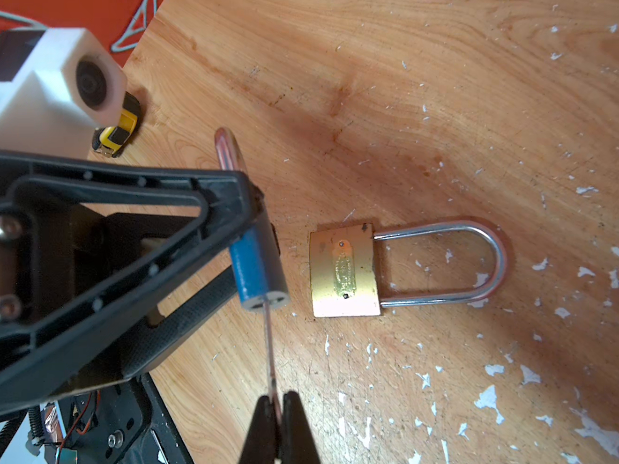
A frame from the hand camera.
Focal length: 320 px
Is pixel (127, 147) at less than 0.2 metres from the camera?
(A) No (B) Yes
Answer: A
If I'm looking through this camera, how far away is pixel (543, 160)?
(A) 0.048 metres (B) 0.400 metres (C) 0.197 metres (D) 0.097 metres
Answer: C
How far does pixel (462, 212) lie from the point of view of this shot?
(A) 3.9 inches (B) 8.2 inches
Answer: B
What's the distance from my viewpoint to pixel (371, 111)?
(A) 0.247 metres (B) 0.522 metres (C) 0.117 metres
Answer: A
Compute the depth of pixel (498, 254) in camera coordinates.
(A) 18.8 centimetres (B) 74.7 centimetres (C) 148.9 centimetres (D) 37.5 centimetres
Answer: A
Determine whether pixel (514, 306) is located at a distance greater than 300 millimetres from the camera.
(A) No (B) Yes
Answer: A
